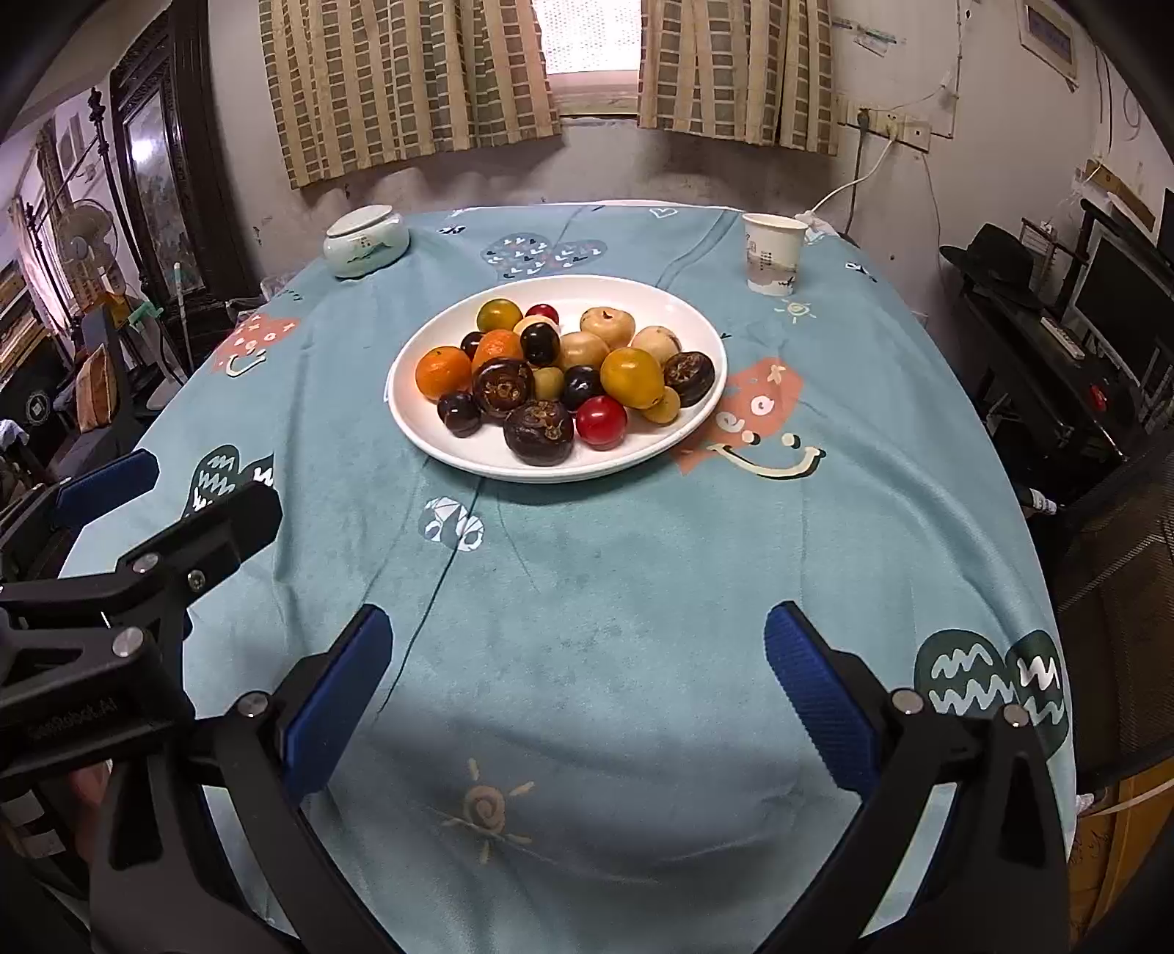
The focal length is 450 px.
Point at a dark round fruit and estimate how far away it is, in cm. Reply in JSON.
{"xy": [540, 432], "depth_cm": 27.2}
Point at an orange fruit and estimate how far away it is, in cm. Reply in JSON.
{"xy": [446, 369], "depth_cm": 31.3}
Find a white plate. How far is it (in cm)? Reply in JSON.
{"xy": [425, 439], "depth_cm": 28.1}
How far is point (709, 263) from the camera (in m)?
0.48
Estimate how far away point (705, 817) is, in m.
0.15
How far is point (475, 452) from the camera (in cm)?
29.6
